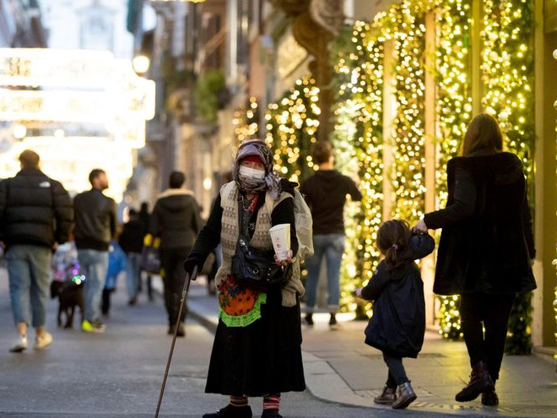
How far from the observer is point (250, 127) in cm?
2956

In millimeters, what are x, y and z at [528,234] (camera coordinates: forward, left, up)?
(9028, -1534, -155)

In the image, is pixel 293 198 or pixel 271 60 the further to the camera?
pixel 271 60

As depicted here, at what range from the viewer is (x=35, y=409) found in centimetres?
893

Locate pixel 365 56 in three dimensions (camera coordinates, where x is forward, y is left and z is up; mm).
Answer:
(17675, -1039, 1834)

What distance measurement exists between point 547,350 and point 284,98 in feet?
38.6

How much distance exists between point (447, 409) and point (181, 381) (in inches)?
112

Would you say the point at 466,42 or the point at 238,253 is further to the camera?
the point at 466,42

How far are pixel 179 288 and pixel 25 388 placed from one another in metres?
6.06

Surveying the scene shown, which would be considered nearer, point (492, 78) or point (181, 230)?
point (492, 78)

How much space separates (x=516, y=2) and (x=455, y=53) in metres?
1.62

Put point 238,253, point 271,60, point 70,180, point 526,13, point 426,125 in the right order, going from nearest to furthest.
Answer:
point 238,253 → point 526,13 → point 426,125 → point 271,60 → point 70,180

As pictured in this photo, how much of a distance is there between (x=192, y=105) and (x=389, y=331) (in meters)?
42.7

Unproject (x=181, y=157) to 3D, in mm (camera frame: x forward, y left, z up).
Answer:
(60020, 3941, 2100)

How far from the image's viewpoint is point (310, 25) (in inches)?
830

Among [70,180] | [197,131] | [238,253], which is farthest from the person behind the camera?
[70,180]

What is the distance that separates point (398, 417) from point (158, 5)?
56.3m

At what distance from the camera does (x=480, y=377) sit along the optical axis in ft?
28.7

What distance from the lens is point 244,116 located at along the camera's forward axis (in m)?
31.3

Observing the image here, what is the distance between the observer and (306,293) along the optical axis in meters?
15.7

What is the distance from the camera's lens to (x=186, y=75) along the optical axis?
52.1m

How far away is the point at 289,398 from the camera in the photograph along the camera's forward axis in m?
9.89

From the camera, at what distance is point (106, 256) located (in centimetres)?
1737
